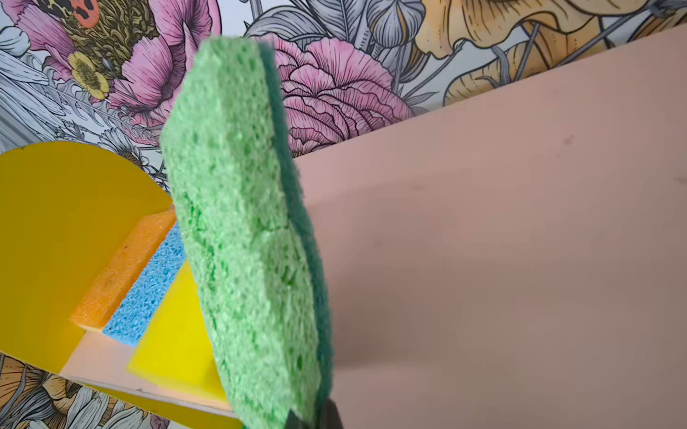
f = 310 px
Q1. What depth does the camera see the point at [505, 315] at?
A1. The range from the camera to the point at [505, 315] is 126 mm.

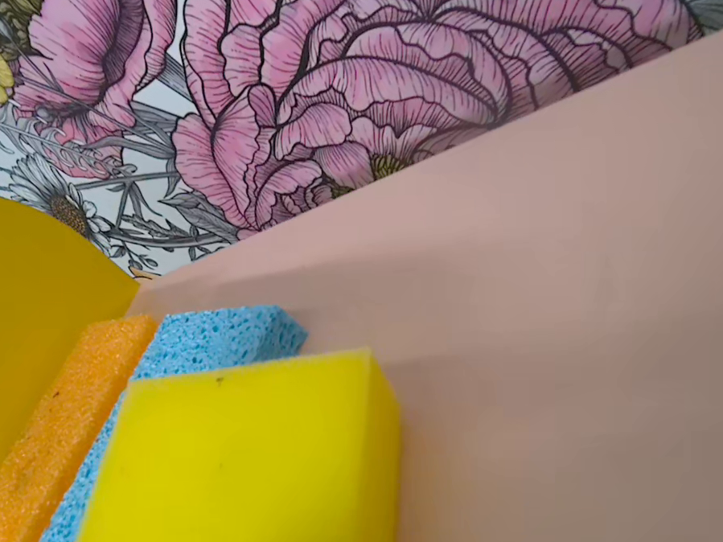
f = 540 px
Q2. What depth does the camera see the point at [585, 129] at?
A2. The range from the camera to the point at [585, 129] is 165 mm.

